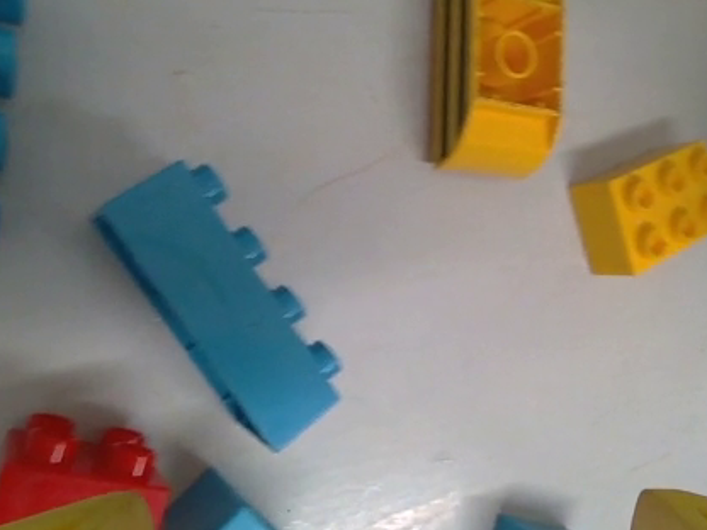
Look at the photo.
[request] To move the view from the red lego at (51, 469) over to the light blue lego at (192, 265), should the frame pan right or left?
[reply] right
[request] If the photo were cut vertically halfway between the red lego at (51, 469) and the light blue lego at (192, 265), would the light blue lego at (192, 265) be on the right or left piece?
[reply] right
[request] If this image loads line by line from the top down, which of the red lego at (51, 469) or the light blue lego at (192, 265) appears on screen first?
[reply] the light blue lego
